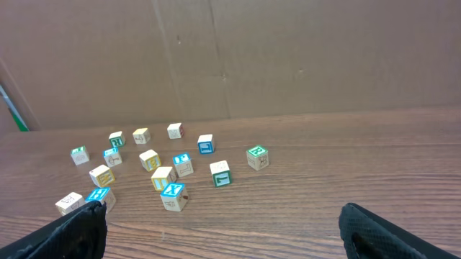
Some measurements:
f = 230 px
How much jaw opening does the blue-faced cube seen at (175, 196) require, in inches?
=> 1.5
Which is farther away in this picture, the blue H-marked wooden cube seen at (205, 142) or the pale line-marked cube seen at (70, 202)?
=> blue H-marked wooden cube
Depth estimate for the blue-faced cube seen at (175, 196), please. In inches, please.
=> 13.6
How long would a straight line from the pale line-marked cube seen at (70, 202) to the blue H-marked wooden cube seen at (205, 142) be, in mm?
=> 253
